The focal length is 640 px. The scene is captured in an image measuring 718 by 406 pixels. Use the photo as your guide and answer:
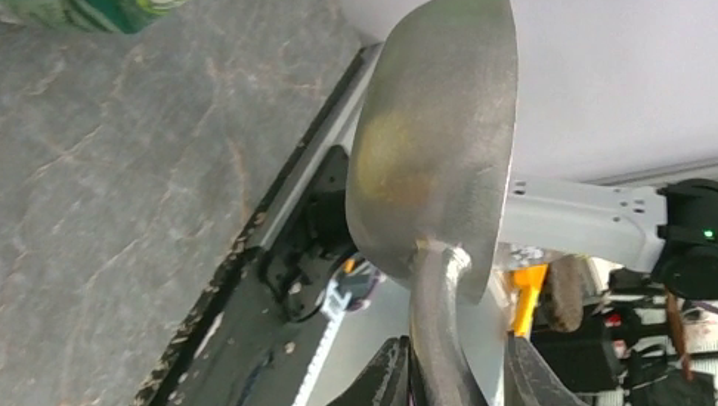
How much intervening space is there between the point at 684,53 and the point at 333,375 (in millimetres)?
548

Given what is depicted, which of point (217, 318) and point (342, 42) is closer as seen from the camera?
point (217, 318)

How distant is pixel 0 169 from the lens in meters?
0.42

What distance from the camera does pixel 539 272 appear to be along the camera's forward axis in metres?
1.11

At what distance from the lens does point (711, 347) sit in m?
3.48

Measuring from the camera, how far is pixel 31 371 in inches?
15.84

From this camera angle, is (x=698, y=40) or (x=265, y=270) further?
(x=698, y=40)

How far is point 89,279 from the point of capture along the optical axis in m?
0.45

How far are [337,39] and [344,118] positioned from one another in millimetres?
98

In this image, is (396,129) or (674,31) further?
(674,31)

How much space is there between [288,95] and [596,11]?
36.8 cm

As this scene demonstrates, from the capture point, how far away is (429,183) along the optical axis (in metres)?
0.16

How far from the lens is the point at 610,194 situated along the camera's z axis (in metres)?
0.54

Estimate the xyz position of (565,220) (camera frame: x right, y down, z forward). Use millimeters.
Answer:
(175, 14, 525)

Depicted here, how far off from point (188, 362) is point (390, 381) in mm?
421

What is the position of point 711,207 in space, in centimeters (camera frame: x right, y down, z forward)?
(30.2, 0.2, 51.1)

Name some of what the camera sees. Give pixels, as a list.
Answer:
- clear scoop [435,129]

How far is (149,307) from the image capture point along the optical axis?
0.48 m
